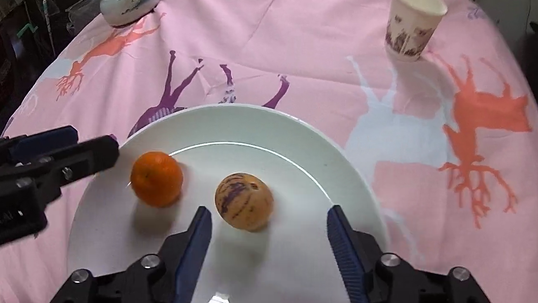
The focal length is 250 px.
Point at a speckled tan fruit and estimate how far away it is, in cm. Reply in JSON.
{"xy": [243, 201], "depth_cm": 16.2}
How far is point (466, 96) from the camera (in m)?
0.23
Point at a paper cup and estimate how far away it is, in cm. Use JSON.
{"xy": [417, 12], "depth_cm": 21.2}
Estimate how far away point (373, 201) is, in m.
0.16
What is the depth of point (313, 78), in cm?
27.1
